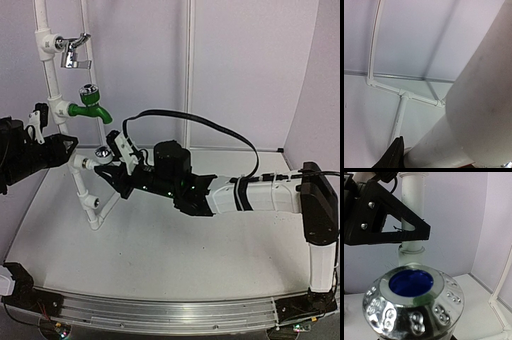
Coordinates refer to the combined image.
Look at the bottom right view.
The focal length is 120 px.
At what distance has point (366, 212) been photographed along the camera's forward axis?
0.095 meters

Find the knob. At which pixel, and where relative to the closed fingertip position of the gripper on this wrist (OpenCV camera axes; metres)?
(413, 306), offset (-0.001, -0.022, -0.030)

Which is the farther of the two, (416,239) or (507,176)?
(507,176)

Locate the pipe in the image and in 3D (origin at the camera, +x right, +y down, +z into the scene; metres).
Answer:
(413, 196), at (-0.014, -0.063, 0.117)

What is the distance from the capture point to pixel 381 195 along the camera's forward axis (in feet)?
0.317

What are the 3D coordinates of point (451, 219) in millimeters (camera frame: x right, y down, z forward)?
(111, -172, 543)

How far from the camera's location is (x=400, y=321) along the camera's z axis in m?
0.059

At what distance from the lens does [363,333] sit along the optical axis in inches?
12.04

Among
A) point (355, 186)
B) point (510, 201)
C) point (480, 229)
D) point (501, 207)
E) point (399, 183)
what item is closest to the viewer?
point (355, 186)

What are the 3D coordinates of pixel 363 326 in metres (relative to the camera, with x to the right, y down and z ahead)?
(-0.219, 0.251, 0.330)

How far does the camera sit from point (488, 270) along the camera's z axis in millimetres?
623

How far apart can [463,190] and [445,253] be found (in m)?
0.330

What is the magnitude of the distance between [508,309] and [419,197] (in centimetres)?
60.3

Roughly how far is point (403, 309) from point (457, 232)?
56.9 cm

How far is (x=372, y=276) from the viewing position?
19.58 inches

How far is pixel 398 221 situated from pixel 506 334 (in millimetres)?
607

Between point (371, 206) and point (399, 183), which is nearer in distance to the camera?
point (371, 206)

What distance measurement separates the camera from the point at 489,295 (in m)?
0.543

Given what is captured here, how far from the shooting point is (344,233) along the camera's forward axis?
0.297ft
